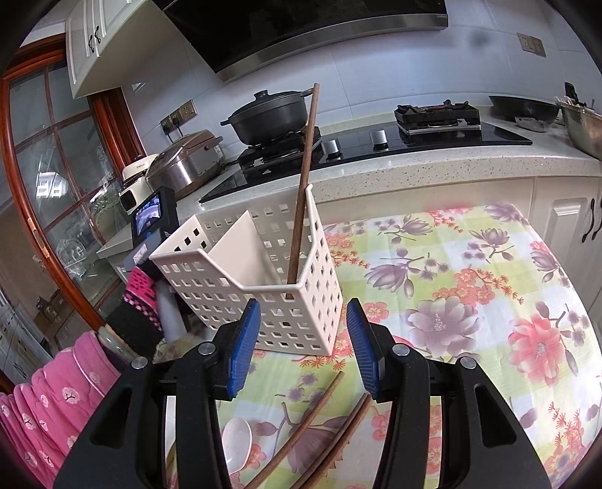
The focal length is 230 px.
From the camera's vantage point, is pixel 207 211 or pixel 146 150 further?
pixel 146 150

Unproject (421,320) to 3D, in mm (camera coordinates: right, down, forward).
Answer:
(124, 74, 210)

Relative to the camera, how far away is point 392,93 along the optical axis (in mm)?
694

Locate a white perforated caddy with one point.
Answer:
[259,286]

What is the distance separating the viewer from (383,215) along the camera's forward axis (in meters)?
0.394

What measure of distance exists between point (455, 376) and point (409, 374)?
0.021 m

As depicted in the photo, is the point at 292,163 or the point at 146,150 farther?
the point at 146,150

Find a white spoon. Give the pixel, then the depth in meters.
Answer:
(234, 438), 0.146 meters

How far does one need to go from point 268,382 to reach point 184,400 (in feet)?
0.589

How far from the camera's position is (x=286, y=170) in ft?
1.603

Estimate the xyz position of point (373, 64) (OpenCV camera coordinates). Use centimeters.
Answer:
(26.6, -69.4, 63.8)

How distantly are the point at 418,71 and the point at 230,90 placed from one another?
0.787 m

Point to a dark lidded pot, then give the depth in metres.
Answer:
(269, 116), 0.530 metres

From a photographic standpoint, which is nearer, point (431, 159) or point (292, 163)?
point (431, 159)

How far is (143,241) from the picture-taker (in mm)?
248

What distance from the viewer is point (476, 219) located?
0.302 meters

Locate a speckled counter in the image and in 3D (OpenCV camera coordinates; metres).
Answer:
[432,165], at (0.200, -0.128, 0.300)

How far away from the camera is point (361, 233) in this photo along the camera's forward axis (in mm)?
380

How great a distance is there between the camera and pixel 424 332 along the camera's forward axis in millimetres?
198

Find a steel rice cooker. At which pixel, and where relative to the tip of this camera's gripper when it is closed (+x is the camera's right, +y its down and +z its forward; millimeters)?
(184, 161), offset (-422, -348, 583)

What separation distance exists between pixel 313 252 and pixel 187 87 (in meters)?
1.163

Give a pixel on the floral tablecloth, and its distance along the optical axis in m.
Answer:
[470, 300], 0.202 m

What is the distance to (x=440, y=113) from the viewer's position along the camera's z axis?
0.413 metres
